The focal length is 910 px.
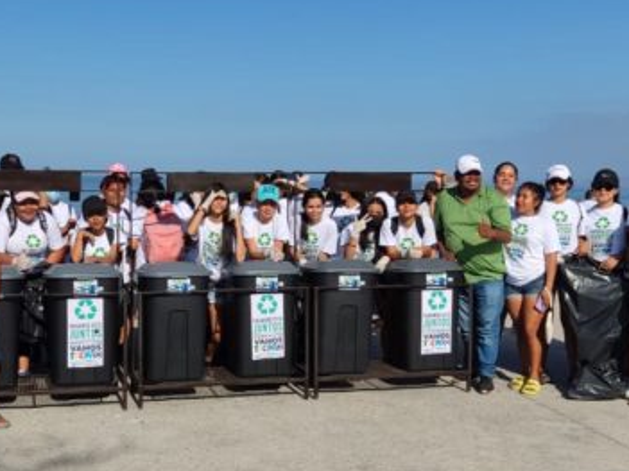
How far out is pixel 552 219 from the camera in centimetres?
767

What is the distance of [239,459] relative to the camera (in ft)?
18.1

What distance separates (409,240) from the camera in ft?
26.8

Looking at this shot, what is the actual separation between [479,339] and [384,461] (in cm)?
217

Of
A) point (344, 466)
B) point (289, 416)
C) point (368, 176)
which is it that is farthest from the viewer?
point (368, 176)

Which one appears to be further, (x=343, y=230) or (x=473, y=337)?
(x=343, y=230)

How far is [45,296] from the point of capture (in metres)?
6.29

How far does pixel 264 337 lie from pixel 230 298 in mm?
401

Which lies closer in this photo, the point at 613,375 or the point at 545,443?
the point at 545,443

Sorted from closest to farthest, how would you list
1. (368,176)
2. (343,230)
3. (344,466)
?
1. (344,466)
2. (368,176)
3. (343,230)

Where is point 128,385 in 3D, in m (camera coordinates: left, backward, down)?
(1.39, -6.67, 1.12)

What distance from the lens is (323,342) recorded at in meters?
7.06

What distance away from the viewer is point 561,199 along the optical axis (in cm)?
783

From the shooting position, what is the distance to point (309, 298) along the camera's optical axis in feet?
22.9

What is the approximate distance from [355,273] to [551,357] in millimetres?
3058

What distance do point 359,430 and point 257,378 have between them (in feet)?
3.37

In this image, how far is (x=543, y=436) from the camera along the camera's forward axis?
625cm

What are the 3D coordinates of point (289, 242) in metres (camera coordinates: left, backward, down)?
(0.23, -8.17, 0.07)

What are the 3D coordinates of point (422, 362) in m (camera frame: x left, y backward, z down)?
(-0.86, -7.36, 1.03)

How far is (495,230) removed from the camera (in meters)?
7.23

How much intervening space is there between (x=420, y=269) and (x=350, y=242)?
7.27 feet

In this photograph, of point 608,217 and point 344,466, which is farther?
point 608,217

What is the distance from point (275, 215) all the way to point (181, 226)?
2.69ft
